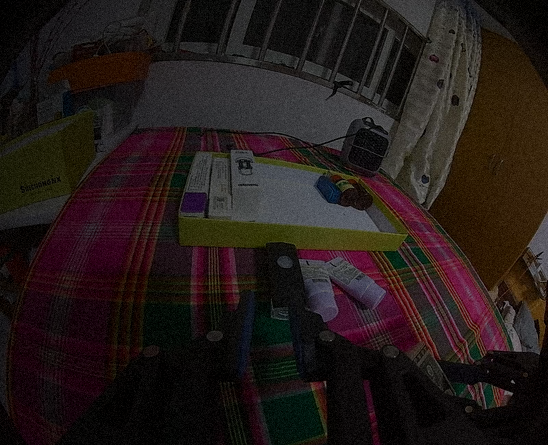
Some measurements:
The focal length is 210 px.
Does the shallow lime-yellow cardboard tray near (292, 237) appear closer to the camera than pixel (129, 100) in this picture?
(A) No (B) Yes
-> (B) Yes
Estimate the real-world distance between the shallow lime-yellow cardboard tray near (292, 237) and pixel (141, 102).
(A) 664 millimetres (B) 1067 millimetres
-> (A) 664 millimetres
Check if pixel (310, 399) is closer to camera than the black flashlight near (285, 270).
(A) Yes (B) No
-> (A) Yes
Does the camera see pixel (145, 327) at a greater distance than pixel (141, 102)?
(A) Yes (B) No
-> (B) No
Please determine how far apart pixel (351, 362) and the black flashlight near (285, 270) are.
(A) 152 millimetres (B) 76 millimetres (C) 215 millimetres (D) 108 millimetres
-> (D) 108 millimetres
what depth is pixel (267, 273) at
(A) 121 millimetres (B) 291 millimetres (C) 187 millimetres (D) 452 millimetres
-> (C) 187 millimetres
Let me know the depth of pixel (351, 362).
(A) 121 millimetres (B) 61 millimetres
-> (B) 61 millimetres
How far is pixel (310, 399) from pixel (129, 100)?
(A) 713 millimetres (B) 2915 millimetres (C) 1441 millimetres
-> (A) 713 millimetres
